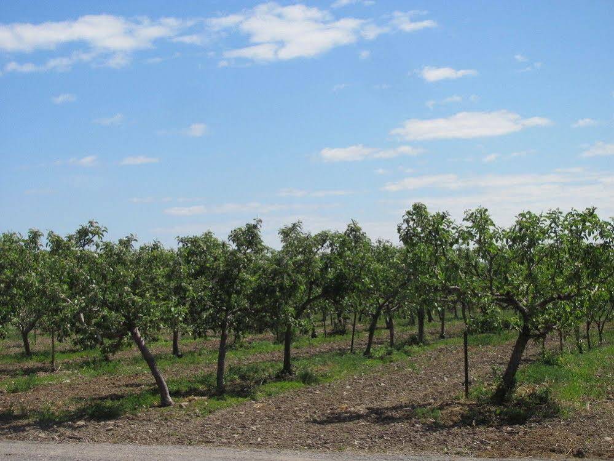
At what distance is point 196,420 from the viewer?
59.6 ft

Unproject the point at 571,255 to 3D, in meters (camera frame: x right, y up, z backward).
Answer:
(7.95, -0.76, -16.98)

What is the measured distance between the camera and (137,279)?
19672 mm

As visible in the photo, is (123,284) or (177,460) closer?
(177,460)

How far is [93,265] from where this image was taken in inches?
753

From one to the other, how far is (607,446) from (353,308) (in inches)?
547

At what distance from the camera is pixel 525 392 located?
61.3 feet

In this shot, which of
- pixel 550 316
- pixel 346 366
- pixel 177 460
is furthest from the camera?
pixel 346 366

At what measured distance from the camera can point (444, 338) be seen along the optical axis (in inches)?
1715

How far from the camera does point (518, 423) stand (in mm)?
15711

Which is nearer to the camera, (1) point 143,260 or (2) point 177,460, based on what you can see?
(2) point 177,460

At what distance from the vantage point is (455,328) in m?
52.5

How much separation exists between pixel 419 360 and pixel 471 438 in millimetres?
16834

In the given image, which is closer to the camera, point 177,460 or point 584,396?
point 177,460

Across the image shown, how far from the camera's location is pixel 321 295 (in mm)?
25844

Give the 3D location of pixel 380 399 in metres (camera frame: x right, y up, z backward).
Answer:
(2.70, -6.23, -20.83)

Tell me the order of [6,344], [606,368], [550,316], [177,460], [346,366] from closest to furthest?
[177,460], [550,316], [606,368], [346,366], [6,344]

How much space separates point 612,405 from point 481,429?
458 cm

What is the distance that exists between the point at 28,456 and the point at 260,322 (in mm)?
10079

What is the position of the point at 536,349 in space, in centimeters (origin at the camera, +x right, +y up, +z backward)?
(1313, -677, -3225)

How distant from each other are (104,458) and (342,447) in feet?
19.7

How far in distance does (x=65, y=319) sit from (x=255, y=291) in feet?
24.0

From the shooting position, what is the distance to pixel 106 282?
1914 cm
